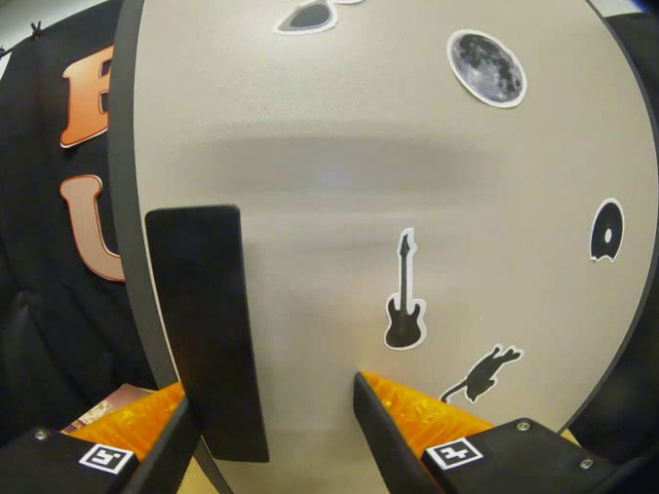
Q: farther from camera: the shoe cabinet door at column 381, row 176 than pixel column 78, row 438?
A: yes
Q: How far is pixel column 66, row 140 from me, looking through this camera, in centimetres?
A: 44.5 cm
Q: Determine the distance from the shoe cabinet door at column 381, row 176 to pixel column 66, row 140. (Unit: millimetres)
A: 663 mm
